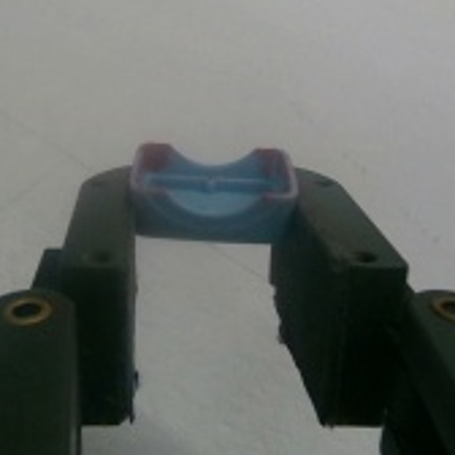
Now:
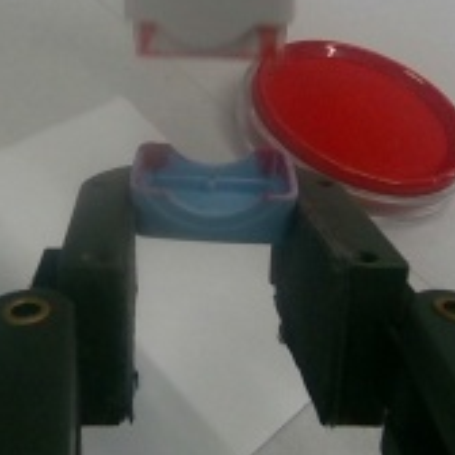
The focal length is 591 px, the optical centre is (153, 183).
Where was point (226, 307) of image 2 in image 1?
out of view
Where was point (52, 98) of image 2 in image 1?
out of view
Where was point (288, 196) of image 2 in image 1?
on the gripper
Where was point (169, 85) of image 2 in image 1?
out of view
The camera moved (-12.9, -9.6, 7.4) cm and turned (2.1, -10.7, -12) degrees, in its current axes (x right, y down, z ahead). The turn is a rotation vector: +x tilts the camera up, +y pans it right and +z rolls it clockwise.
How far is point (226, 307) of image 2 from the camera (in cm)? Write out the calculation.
Match in image 1: out of view, so can't triangulate
Estimated depth ≈ 15.1 cm
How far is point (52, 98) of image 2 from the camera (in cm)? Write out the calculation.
Match in image 1: out of view, so can't triangulate
Estimated depth ≈ 19.4 cm
